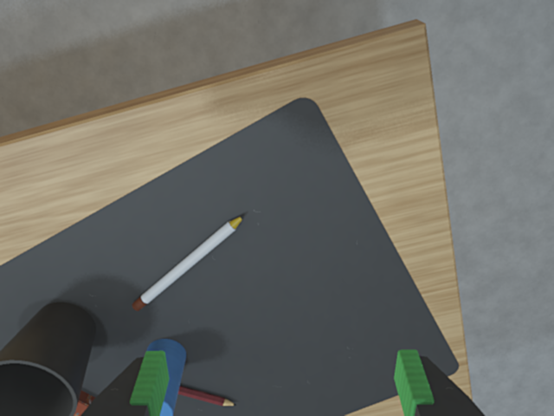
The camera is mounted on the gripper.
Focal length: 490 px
The actual distance between the pen located at (187,263) and the pencil located at (204,396) is close to 6 inches.
The distance of the cup located at (50,350) from pixel (1,176) is about 6 inches.
The depth at the pen located at (187,263) is 16 inches.
Pixel (210,18) lies at roughly 43 inches from the camera.
By my estimate, the pencil located at (204,396) is 19 inches from the camera.
Looking through the camera, the cup located at (50,350) is about 15 inches away.
The distance from the camera to pixel (382,200) is 16 inches.
Measured from the camera, the closer of pixel (336,372) and pixel (1,176) is pixel (1,176).
